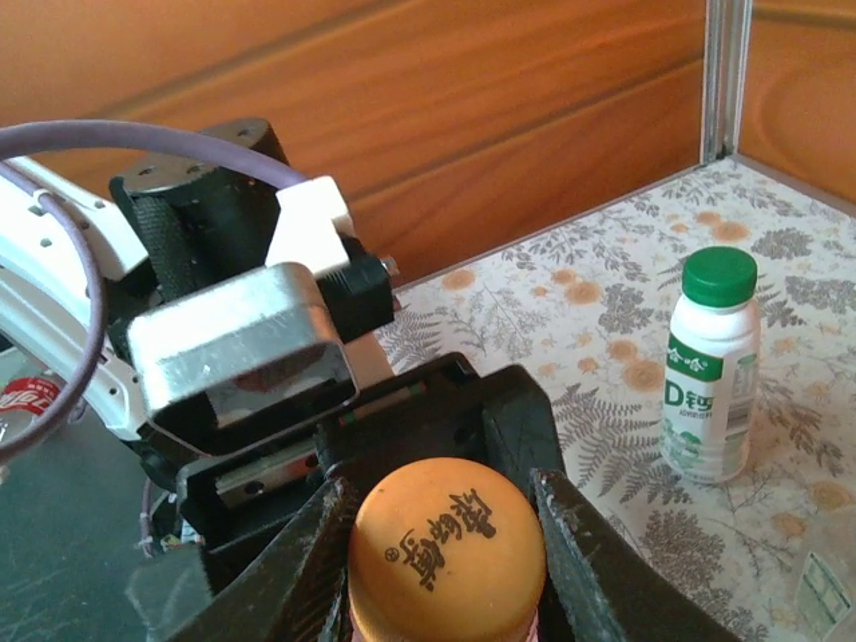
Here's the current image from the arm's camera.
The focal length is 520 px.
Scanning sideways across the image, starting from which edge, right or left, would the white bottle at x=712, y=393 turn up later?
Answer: Left.
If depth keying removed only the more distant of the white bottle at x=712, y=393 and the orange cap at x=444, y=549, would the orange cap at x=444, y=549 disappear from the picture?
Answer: No.
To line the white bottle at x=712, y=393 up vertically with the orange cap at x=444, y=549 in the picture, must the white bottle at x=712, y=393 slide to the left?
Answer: Yes.
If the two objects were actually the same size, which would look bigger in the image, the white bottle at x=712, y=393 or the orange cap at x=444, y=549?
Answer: The orange cap.
